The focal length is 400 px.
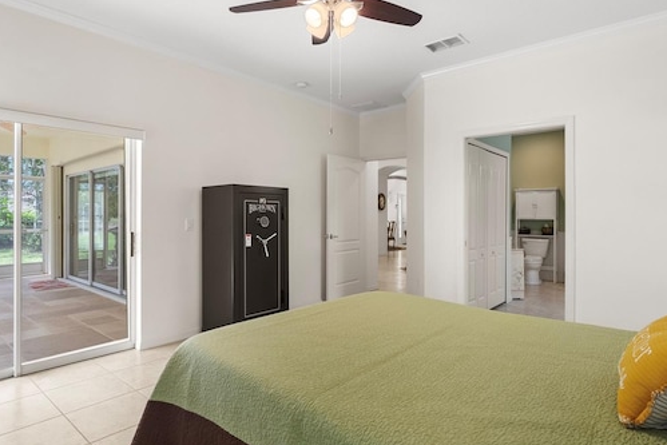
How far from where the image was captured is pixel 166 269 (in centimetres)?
368

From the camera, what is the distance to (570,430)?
39.8 inches

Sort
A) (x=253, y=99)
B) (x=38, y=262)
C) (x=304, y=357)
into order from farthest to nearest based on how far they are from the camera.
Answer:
1. (x=253, y=99)
2. (x=38, y=262)
3. (x=304, y=357)

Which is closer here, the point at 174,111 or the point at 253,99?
the point at 174,111

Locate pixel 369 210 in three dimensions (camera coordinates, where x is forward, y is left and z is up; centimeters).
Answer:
(633, -55, 18)

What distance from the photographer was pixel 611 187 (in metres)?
3.51

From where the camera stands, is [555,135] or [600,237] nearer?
[600,237]

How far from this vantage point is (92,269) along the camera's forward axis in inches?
206

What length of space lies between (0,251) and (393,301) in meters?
3.05

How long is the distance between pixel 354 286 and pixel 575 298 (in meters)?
2.86

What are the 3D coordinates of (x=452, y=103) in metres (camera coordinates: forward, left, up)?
(4.36, -1.25, 1.26)

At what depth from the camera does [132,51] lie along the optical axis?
3449 mm

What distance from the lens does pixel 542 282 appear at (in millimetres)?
7338

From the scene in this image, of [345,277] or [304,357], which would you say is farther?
[345,277]

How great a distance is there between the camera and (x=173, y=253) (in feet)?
12.3

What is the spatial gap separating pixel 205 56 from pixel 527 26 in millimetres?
2910

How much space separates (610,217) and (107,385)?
167 inches

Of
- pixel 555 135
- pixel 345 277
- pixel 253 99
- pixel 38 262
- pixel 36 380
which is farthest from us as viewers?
pixel 555 135

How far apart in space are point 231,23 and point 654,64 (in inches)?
134

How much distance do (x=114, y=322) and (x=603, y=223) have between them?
4875mm

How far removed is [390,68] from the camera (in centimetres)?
433

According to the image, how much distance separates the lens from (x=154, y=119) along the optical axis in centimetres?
359

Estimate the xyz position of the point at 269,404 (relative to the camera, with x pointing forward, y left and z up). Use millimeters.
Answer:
(1186, 200, -560)
